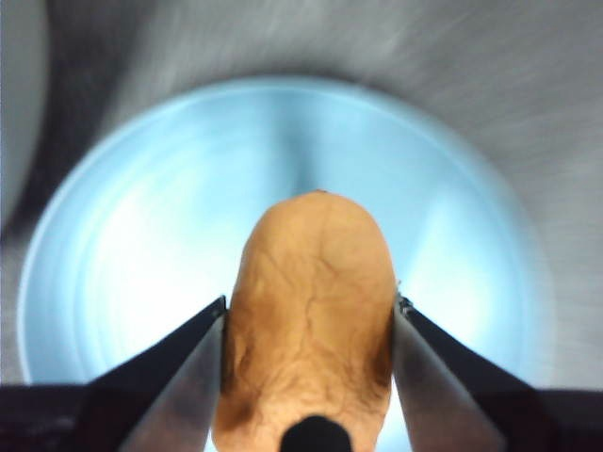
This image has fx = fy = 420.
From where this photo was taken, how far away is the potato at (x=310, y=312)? Approx. 10.3 cm.
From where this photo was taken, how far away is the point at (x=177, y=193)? Approx. 16.8 cm.
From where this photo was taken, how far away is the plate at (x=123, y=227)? Approx. 16.6 cm.
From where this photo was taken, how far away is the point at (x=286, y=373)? Approx. 9.7 cm.
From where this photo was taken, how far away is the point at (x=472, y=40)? Approx. 17.8 cm.
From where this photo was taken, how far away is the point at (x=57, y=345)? Approx. 16.4 cm.
